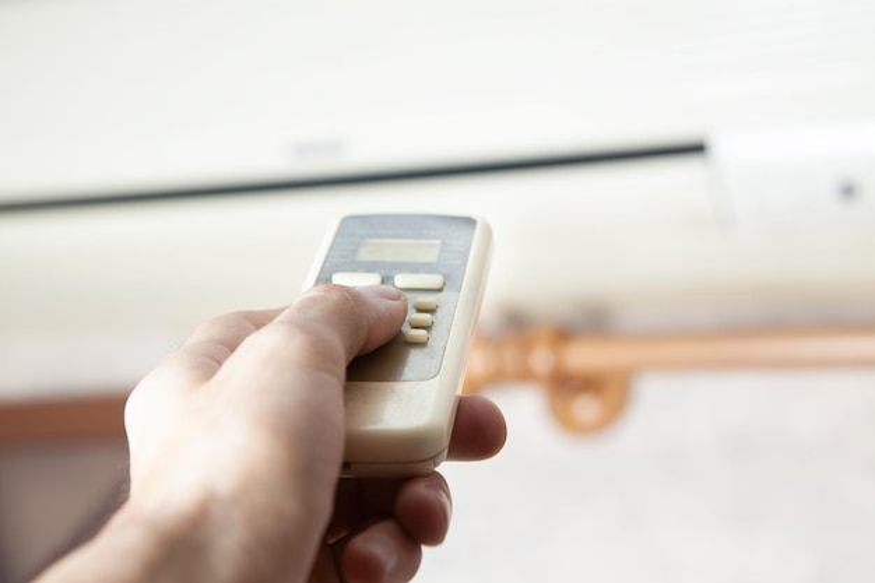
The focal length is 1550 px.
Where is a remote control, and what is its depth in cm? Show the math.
Location: (424, 343)
Opposite edges: (396, 474), (418, 217)
Span in pixels = sqrt((418 - 396)^2 + (474 - 217)^2) = 258 px
Real span ≈ 9.8 cm
Depth = focal length * real span / span in pixels = 1550 * 9.8 / 258 = 58.9 cm
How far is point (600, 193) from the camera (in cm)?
75.9
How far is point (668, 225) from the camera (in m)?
0.774
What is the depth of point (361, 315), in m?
0.563
